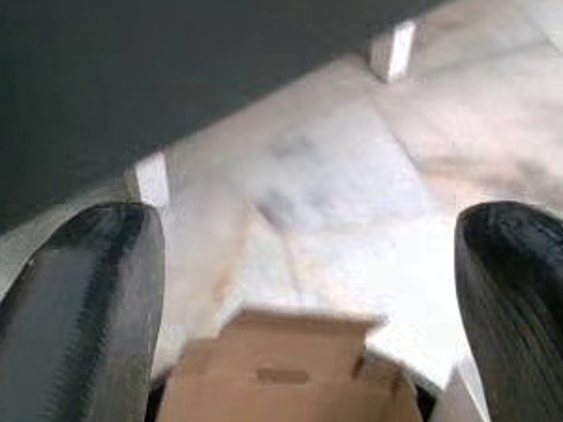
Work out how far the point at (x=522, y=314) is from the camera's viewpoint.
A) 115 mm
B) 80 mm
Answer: B) 80 mm
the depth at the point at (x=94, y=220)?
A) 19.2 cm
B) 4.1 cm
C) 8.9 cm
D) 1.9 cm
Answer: C) 8.9 cm
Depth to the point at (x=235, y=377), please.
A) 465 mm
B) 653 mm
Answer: A) 465 mm
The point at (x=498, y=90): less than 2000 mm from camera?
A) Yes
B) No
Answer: A) Yes
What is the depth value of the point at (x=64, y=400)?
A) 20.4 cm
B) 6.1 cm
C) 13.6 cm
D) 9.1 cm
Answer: B) 6.1 cm
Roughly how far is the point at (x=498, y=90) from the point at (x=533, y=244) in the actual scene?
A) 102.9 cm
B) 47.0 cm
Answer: A) 102.9 cm
